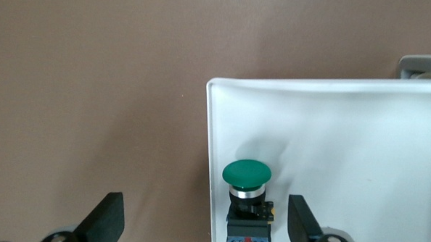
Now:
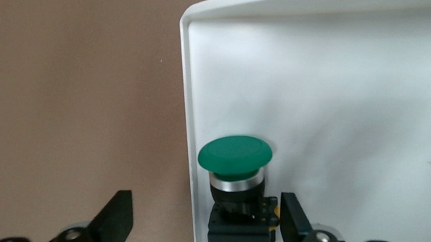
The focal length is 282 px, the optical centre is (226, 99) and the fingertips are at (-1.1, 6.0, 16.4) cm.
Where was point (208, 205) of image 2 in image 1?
[225, 205]
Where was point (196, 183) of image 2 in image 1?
[213, 186]
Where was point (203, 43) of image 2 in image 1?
[223, 98]
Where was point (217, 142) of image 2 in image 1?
[234, 164]
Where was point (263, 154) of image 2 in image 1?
[266, 175]
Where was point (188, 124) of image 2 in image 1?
[210, 149]
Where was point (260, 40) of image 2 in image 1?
[265, 101]
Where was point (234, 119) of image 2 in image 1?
[245, 148]
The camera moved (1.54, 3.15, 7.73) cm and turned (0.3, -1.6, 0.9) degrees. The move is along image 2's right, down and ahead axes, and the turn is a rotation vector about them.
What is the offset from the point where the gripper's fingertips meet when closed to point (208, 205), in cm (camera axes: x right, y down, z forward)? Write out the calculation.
Same point in image 1: (225, 205)
Lens distortion: small, but there's too little parallax to triangulate reliably
Estimated depth: about 17.7 cm
Right of the camera = (x - centre x) * depth / focal length = (208 - 226) * 17.7 / 282 = -1.1 cm
Down from the camera = (y - centre y) * depth / focal length = (205 - 99) * 17.7 / 282 = 6.7 cm
From the fingertips = (right, down, depth) - fingertips = (-1.1, 6.7, 17.7) - (-1.1, 6.0, 16.4) = (0.0, 0.7, 1.3) cm
Is that point where the fingertips would close? maybe
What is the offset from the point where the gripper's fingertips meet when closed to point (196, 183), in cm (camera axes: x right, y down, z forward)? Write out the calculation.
Same point in image 1: (213, 186)
Lens distortion: small
Corrected for the turn = (213, 186) rotated by (-0.3, 1.6, -0.9) degrees = (222, 188)
Shift in x = 222 - 196 = 26 px
Pixels from centre = 222 - 226 = -4 px
Depth = (focal length * move right - pixels from centre * move ahead) / shift = (282 * 1.54 - (-4) * 7.73) / 26 = (434.28 - (-30.92)) / 26 = 465.2 / 26 = 17.9 cm
Right of the camera = (x - centre x) * depth / focal length = (196 - 226) * 17.9 / 282 = -1.9 cm
Down from the camera = (y - centre y) * depth / focal length = (183 - 99) * 17.9 / 282 = 5.3 cm
From the fingertips = (right, down, depth) - fingertips = (-1.9, 5.3, 17.9) - (-1.1, 6.0, 16.4) = (-0.8, -0.7, 1.5) cm
Is that point where the fingertips would close? no
